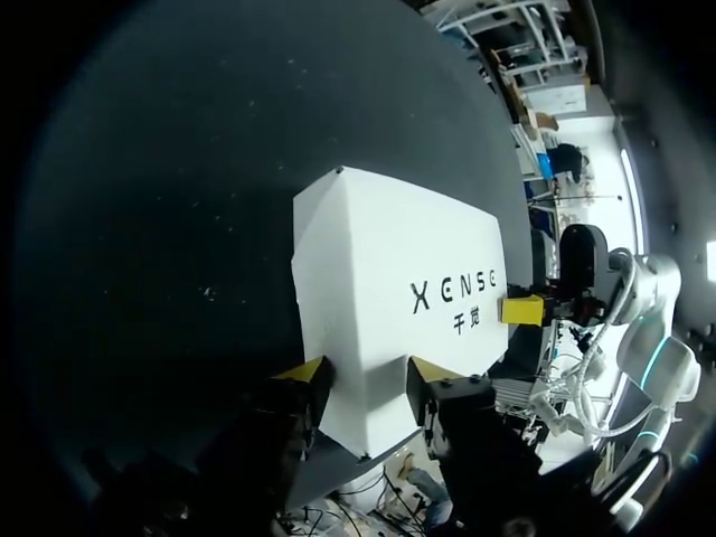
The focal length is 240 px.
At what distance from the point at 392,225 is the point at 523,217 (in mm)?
552

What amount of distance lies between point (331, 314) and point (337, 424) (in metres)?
0.061

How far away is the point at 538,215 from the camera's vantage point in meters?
3.025

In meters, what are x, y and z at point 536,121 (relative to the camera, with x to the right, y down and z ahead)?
(1.046, -0.969, 0.939)

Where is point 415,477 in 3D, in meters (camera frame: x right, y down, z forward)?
(0.353, 1.495, 1.259)

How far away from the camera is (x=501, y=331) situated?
0.728 feet

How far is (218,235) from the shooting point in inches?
3.56

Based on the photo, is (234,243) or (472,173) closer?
(234,243)

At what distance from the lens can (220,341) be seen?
0.296 ft

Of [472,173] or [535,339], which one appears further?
[535,339]

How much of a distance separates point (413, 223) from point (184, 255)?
0.114 metres

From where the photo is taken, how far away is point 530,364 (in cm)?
92.4

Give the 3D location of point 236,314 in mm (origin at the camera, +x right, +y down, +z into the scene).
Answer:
(-61, 18, 96)

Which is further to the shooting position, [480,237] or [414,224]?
[480,237]

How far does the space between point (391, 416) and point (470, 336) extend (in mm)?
92

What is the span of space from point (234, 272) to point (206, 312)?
23 mm

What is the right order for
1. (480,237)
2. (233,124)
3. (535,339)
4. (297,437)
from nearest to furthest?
(297,437) → (233,124) → (480,237) → (535,339)

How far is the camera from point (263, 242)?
4.16 inches

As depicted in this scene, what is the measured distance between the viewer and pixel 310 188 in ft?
0.342

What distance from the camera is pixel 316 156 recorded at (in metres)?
0.123

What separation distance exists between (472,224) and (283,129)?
0.153 m

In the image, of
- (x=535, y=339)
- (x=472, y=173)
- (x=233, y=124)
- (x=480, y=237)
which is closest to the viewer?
(x=233, y=124)

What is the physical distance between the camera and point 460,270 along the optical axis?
154 mm
